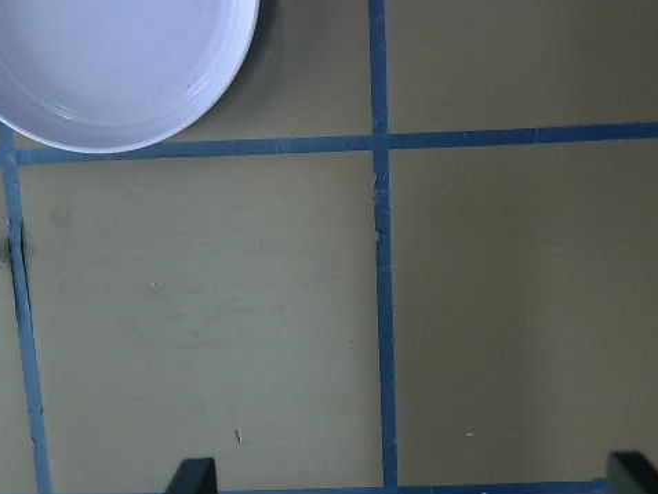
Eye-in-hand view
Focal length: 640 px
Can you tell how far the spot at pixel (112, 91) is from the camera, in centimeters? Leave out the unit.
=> 40.4
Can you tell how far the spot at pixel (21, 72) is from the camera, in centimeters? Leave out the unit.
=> 40.3
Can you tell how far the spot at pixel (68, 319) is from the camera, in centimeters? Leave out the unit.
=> 43.6
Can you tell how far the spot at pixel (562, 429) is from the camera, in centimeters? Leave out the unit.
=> 42.3
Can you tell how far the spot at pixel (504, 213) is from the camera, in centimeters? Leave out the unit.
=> 40.3
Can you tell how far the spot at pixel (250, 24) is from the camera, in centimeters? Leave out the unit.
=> 37.0
